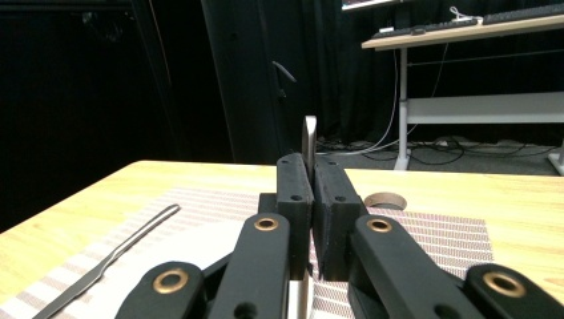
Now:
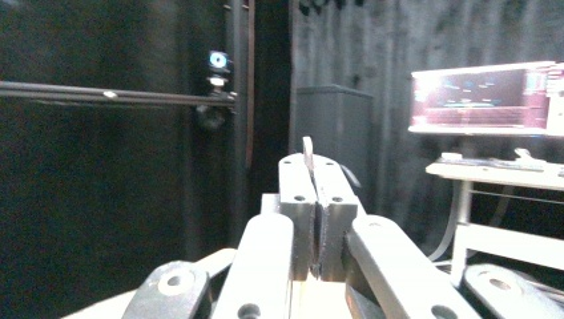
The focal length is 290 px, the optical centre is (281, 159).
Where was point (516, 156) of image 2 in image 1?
[451, 16]
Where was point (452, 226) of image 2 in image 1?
[396, 107]
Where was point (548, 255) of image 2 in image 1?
[480, 112]
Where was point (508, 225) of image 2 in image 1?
[445, 91]
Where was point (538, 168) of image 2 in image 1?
[472, 21]
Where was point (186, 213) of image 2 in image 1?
[112, 148]
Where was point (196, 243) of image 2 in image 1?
hidden
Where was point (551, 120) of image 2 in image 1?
out of view
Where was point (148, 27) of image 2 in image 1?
out of view
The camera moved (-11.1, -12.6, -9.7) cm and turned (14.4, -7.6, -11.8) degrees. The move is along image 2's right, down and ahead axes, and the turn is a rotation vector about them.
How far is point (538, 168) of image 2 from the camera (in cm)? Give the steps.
In image 1: (472, 21)
Lens distortion: small
With the camera's turn undone = (472, 21) rotated by (-14.4, 7.6, 11.8) degrees = (535, 138)
Shift in y = 138 - 168 = -30 px
Pixels from centre = 138 - 159 = -21 px
Depth = (focal length * move down - pixels from centre * move ahead) / shift = (290 * (-12.6) - (-21) * (-9.7)) / (-30) = (-3654 - 203.7) / (-30) = -3857.7 / (-30) = 128.6 cm
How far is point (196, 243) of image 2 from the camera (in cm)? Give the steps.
In image 1: hidden, so can't triangulate
Depth: about 151.7 cm
